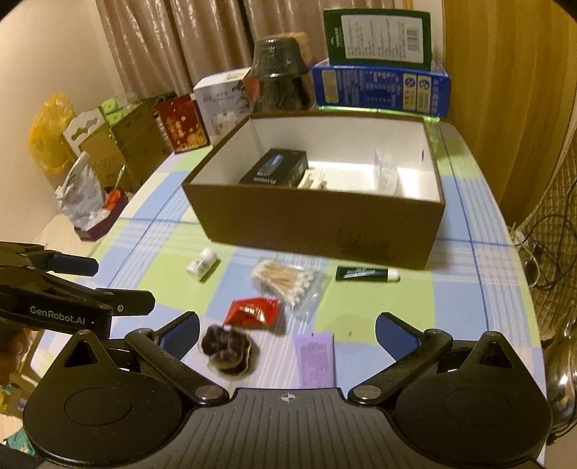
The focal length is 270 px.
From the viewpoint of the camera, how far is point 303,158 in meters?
0.493

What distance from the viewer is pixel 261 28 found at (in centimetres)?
112.8

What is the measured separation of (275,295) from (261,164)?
0.263 m

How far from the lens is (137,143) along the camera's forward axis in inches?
45.72

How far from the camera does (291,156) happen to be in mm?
490

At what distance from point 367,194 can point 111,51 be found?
213.7cm

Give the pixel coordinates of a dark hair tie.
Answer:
(227, 348)

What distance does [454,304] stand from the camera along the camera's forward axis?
294mm

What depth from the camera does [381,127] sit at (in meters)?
0.434

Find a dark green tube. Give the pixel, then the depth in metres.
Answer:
(366, 274), 0.339 metres

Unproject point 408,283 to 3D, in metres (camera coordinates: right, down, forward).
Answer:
(0.159, 0.044, 0.329)

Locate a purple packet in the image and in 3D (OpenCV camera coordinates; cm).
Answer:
(313,356), at (2.9, 11.7, 27.9)

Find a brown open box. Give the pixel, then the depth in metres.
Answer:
(317, 227), 0.337 metres

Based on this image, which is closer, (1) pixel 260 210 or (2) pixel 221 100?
(1) pixel 260 210

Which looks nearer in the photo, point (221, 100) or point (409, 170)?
point (409, 170)

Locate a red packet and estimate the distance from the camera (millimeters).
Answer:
[252,312], 306 millimeters

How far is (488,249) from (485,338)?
0.362 metres

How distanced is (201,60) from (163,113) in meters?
1.099

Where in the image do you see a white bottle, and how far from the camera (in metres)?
(202,264), 0.380 metres

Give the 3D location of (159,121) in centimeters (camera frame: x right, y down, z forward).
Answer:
(-76.7, -77.0, 135.2)

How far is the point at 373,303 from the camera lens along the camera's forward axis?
32.1cm

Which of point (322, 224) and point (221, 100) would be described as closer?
point (322, 224)

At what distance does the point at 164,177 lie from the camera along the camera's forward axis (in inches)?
24.56
